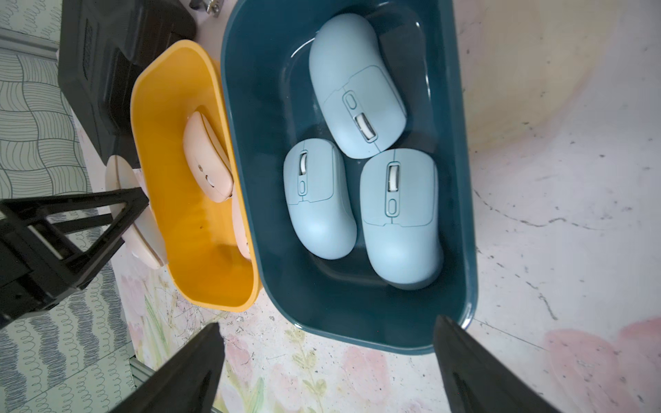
Operator: What's the left/right, up/down, in/out move that gets the jaws onto the yellow bin at 177,88?
Robot: 17.1 centimeters left, 7.9 centimeters up, 22.4 centimeters forward
Operator: How far does the camera sit from the dark blue bin at 334,297?
Robot: 21.7 centimeters
Operator: Is the dark blue bin at 334,297 left or right of the gripper, and by how much?
Robot: 0.5 centimeters right
